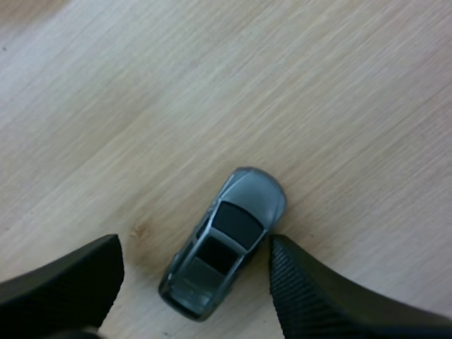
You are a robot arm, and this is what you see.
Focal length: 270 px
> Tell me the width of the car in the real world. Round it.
The car: about 2 cm.
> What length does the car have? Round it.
6 cm, roughly.
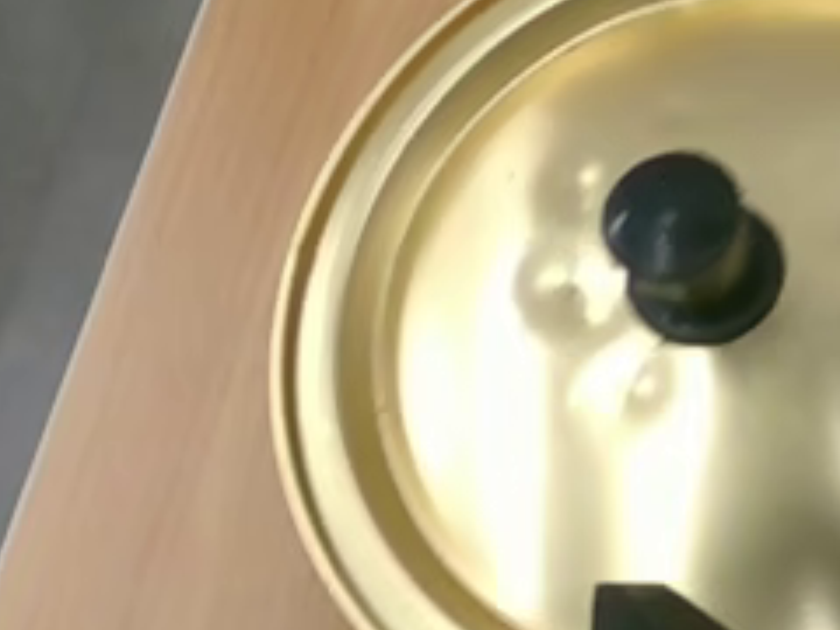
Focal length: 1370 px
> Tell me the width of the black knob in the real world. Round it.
The black knob: about 2 cm.
